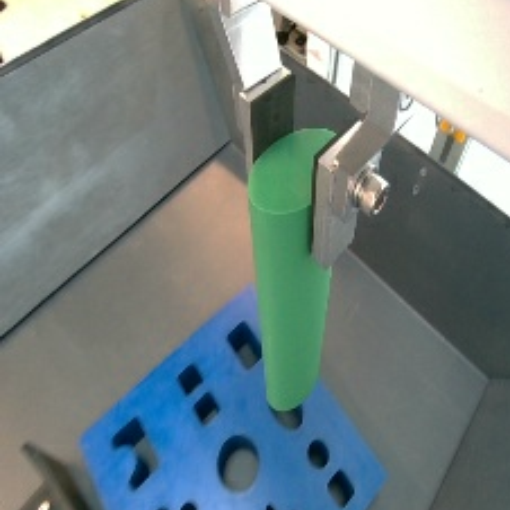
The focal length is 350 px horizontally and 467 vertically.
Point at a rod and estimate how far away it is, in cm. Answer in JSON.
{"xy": [287, 287], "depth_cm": 15.7}
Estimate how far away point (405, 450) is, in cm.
41.5
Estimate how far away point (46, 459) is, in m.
0.35
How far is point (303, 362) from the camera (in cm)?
20.4
